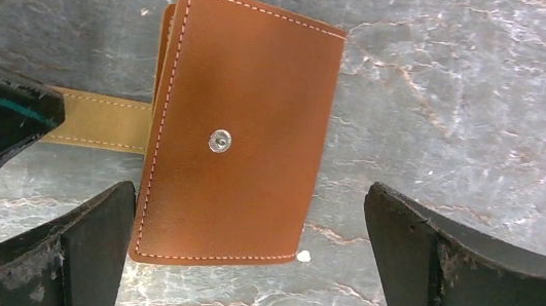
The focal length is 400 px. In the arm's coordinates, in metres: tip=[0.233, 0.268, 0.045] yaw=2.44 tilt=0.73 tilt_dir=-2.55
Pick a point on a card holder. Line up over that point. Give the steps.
Card holder: at (237, 144)
Going straight down, the gripper lands at: (242, 184)
Offset right in the image ≈ -0.002 m
Offset up in the image ≈ 0.017 m
Image right, in the arm's axes = (cos(yaw), sin(yaw)) = (cos(2.44), sin(2.44)) = (-0.764, 0.645)
Image up, in the arm's axes = (-sin(yaw), cos(yaw)) = (-0.645, -0.764)
Move = offset right × image right + offset up × image up = -0.002 × (-0.764, 0.645) + 0.017 × (-0.645, -0.764) = (-0.009, -0.014) m
New position = tip + move = (0.233, 0.268) + (-0.009, -0.014) = (0.224, 0.254) m
Length of the move = √((-0.009)² + (-0.014)²) = 0.017 m
Lined up to begin with (within 0.02 m)? 0.017 < 0.02, so yes
